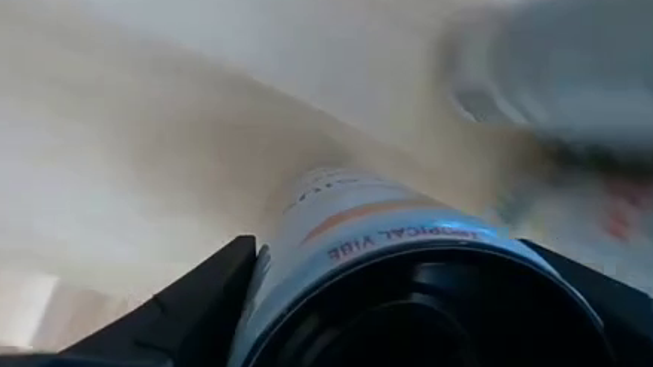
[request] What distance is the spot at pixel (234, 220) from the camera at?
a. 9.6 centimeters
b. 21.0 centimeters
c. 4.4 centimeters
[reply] b. 21.0 centimeters
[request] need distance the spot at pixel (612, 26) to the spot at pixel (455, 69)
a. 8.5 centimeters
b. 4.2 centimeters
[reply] a. 8.5 centimeters
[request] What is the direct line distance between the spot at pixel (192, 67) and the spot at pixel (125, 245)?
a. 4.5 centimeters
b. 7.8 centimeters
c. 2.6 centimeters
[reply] b. 7.8 centimeters
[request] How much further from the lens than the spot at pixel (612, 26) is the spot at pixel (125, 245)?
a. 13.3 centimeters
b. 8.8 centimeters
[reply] b. 8.8 centimeters
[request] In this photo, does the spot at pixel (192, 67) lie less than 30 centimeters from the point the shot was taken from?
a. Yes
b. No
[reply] a. Yes
